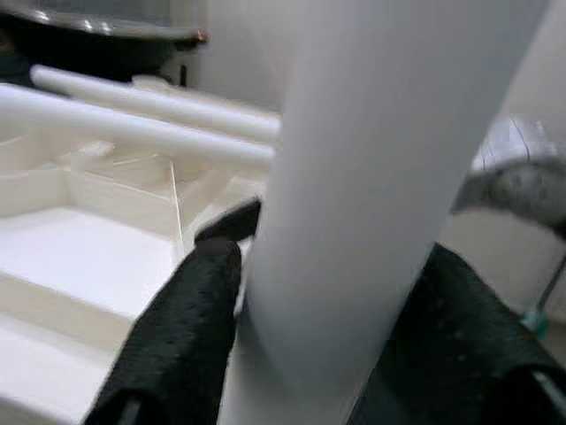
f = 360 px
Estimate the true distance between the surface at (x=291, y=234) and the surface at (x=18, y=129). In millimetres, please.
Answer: About 362 millimetres.
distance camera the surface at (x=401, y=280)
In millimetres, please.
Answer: About 65 millimetres.
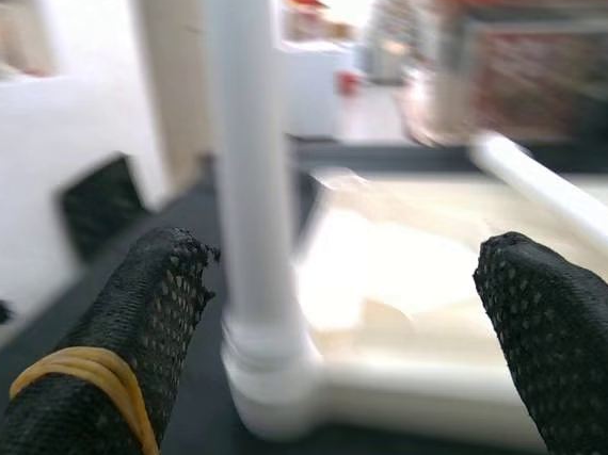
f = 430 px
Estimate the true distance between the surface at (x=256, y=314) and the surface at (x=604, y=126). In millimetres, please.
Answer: About 903 millimetres.
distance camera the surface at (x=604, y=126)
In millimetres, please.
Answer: About 852 millimetres.
